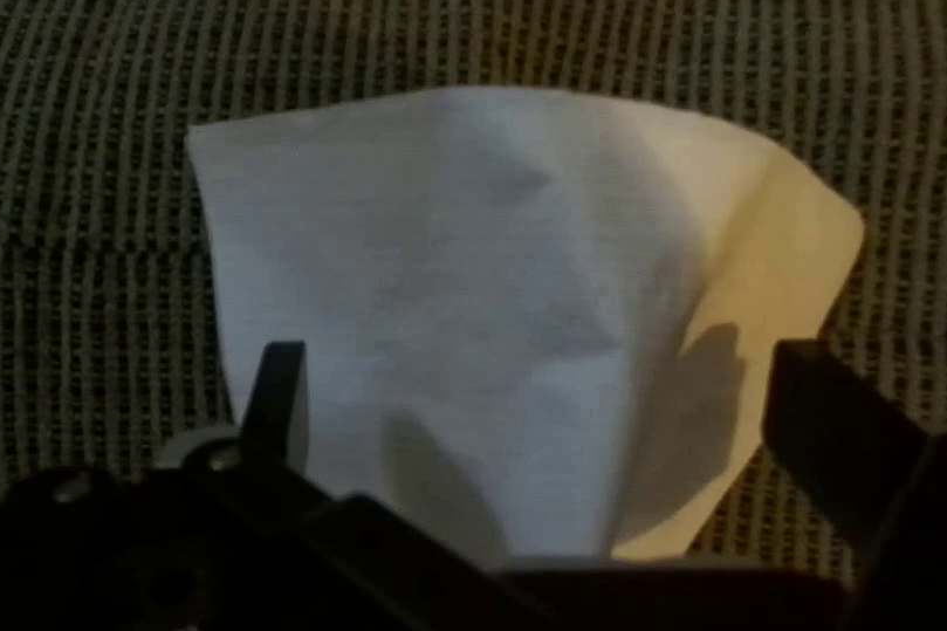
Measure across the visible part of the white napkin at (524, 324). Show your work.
Real span ≈ 12.8 cm
Edge pixels: (222, 340), (828, 308)
Span in pixels = √((828 − 222)² + (340 − 308)²) = 607 px
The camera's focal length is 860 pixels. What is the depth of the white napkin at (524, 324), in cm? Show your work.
Depth = focal length × real span ÷ span in pixels = 860 × 12.8 ÷ 607 = 18.1 cm
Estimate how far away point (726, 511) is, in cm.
19.2
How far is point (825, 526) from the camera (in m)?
0.193
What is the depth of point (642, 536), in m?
0.175
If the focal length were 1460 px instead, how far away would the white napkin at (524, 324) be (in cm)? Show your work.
Depth = focal length × real span ÷ span in pixels = 1460 × 12.8 ÷ 607 = 30.8 cm
